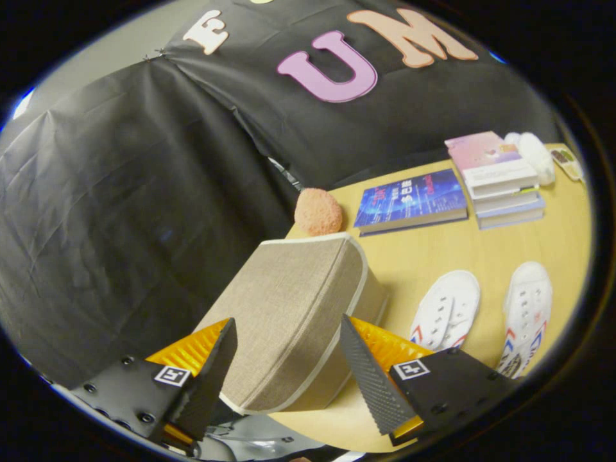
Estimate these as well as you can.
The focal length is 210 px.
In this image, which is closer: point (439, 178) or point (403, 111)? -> Point (439, 178)
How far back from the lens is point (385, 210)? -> 45.9 centimeters
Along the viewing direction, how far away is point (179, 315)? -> 54.4 centimeters
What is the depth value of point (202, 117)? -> 68.0 centimeters
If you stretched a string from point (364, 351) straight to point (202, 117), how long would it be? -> 97.6 centimeters
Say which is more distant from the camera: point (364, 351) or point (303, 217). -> Point (303, 217)
